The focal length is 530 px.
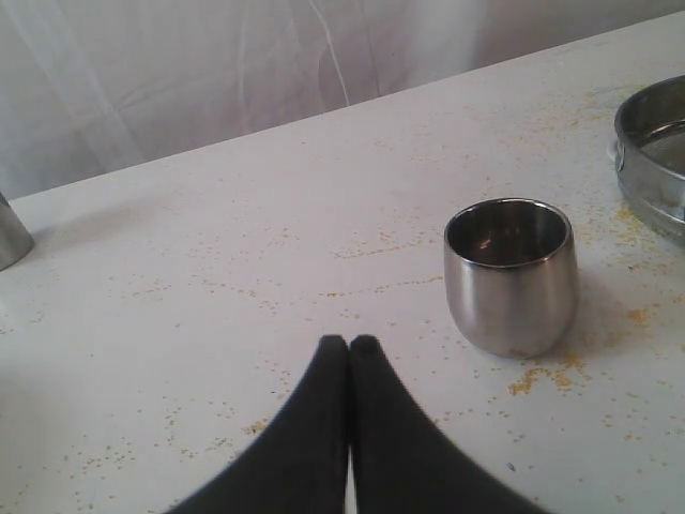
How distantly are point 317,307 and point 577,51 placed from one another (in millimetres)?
525

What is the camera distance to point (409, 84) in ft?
2.603

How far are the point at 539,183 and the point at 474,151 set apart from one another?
0.091 m

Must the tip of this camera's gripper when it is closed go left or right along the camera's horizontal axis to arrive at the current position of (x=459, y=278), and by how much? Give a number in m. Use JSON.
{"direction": "right", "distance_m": 0.064}

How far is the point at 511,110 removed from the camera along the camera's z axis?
58.8 cm

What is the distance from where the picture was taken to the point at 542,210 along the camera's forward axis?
0.301 m

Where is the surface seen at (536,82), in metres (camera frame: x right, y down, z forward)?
(0.234, -0.180, 0.635)

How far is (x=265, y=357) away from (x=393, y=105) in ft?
1.406

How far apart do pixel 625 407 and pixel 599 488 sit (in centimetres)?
4.9

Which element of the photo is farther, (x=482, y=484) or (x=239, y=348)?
(x=239, y=348)

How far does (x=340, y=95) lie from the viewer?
791 millimetres

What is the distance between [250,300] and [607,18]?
0.674m

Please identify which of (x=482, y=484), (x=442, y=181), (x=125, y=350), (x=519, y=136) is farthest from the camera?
(x=519, y=136)

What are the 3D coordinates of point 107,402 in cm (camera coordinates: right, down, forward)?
(-16.0, 11.5, 36.3)

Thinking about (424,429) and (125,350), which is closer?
(424,429)

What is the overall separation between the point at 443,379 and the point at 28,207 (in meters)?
0.608

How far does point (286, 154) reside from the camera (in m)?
0.637

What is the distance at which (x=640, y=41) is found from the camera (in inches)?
26.20

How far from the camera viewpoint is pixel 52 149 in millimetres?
794

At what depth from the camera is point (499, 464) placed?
26.4 centimetres

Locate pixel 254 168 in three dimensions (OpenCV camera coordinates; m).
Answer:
(-0.103, -0.077, 0.622)

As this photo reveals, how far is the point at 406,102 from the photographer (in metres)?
0.685

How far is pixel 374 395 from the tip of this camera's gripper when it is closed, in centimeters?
3.2

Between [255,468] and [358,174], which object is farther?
[358,174]

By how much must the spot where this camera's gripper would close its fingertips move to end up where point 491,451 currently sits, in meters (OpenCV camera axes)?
(0.075, 0.079, 0.151)

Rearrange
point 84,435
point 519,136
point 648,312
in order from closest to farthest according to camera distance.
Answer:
point 648,312
point 84,435
point 519,136

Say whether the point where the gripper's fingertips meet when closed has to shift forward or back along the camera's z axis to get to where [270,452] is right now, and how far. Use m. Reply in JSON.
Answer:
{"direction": "back", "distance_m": 0.047}
